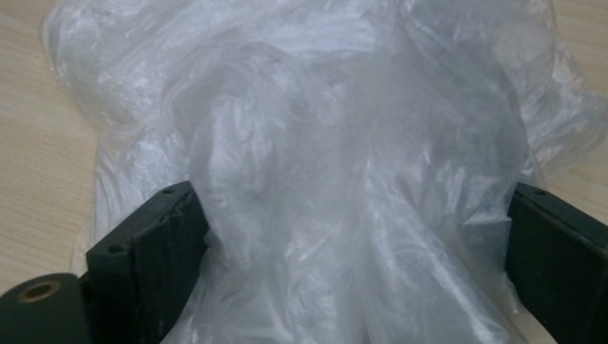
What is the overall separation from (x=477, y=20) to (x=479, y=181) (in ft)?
0.194

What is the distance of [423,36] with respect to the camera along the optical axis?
102mm

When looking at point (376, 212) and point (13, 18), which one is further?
point (13, 18)

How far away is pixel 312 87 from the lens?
0.319 feet

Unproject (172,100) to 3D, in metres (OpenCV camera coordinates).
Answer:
(-0.041, -0.022, 0.109)

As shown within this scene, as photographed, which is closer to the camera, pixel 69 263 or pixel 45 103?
pixel 69 263

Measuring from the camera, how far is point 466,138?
0.087 meters

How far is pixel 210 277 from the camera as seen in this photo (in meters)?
0.087

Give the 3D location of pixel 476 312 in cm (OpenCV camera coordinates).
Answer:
(3.4, 2.8, 6.8)

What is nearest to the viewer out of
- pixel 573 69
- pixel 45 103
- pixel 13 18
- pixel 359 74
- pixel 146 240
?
pixel 146 240

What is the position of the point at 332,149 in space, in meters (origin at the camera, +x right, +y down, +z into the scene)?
(0.007, -0.006, 0.090)

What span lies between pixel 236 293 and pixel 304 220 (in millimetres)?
24

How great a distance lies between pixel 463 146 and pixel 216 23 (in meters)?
0.093

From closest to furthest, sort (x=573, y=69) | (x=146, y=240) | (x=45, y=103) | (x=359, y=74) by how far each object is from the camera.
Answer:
(x=146, y=240), (x=359, y=74), (x=573, y=69), (x=45, y=103)

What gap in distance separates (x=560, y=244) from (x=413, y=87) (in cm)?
5.0

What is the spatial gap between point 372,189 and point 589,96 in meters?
0.088

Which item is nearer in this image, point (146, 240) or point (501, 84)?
point (146, 240)

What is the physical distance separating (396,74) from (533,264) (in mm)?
58

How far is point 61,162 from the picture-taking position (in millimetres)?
143

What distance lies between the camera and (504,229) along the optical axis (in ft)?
0.270

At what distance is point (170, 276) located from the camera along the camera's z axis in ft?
0.247

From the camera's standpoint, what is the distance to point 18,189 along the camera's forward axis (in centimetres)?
13.9

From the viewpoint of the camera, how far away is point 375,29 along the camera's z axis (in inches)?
4.19
